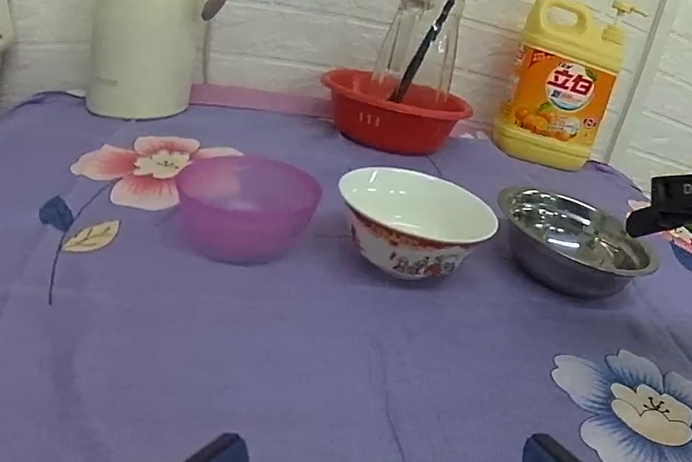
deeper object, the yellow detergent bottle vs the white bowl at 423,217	the yellow detergent bottle
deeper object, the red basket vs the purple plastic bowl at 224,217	the red basket
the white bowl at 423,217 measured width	8.4 cm
